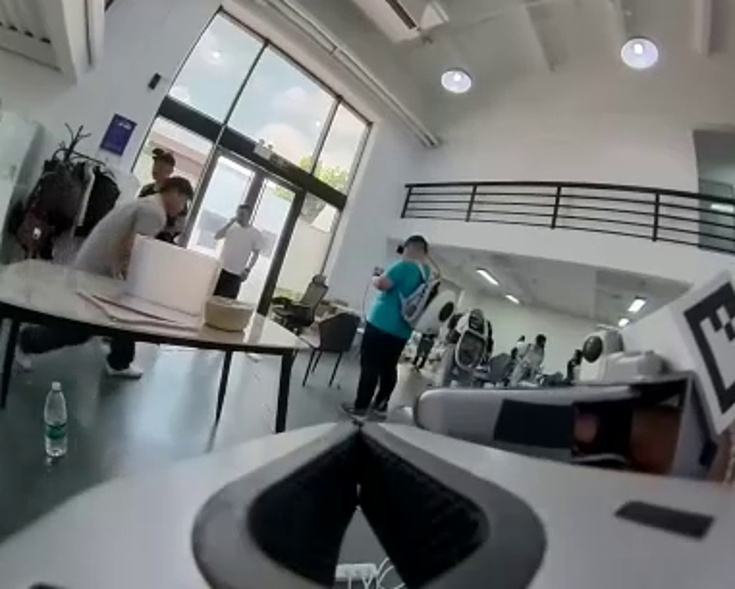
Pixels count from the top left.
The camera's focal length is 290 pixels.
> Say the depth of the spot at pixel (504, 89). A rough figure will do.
Roughly 5.0m
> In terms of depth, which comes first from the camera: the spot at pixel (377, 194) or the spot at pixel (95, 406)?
The spot at pixel (95, 406)
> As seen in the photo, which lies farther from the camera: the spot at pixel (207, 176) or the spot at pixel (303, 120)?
The spot at pixel (303, 120)
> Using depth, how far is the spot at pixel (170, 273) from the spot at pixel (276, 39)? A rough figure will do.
Roughly 5.0m
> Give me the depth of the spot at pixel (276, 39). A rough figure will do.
Roughly 3.7m
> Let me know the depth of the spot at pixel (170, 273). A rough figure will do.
Roughly 1.0m
